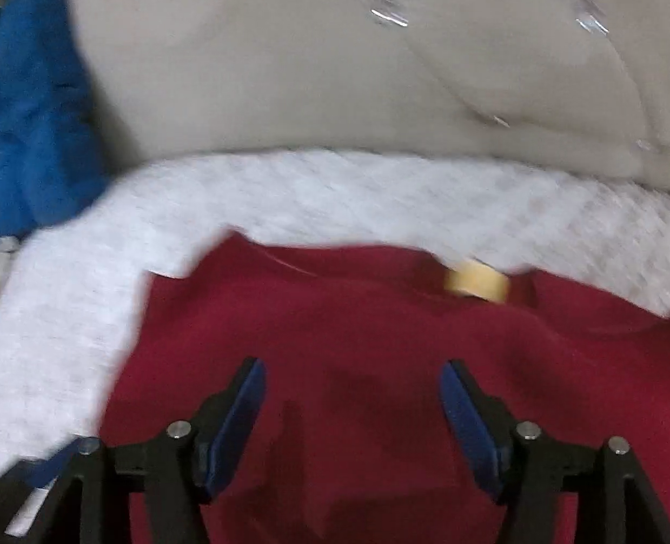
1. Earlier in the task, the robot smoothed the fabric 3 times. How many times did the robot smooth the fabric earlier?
It smoothed the fabric 3 times.
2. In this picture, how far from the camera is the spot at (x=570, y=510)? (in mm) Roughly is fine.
82 mm
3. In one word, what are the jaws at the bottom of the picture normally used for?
Gripping
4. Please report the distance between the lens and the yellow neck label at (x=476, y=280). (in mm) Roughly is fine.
160 mm
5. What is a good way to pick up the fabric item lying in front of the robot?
Pinch a fold of it gently and lift slowly so that it doesn't snag or stretch.
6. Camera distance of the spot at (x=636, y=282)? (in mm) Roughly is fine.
153 mm
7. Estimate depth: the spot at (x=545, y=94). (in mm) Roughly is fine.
188 mm
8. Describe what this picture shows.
A dark red piece of fabric with a small yellow label lies on a pale, textured cover, with a beige tufted surface behind it and two black and blue robot jaws in front.
